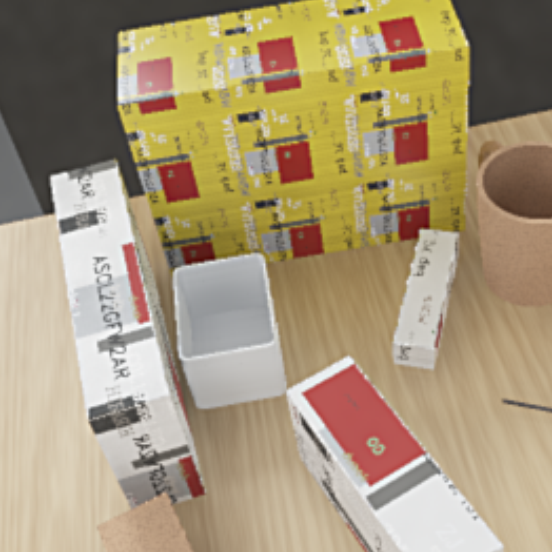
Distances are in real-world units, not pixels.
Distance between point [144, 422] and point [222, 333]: 161 millimetres
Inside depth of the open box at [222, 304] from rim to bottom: 55 millimetres
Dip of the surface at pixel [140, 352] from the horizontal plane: 0 deg
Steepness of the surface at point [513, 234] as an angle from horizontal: 87 deg
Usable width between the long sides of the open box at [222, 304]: 60 millimetres
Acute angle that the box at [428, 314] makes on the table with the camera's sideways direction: 74 deg
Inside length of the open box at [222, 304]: 77 millimetres
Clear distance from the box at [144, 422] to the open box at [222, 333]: 7 millimetres
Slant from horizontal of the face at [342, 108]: 90 deg
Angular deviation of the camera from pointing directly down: 41 deg
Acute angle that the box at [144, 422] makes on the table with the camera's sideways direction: 75 deg
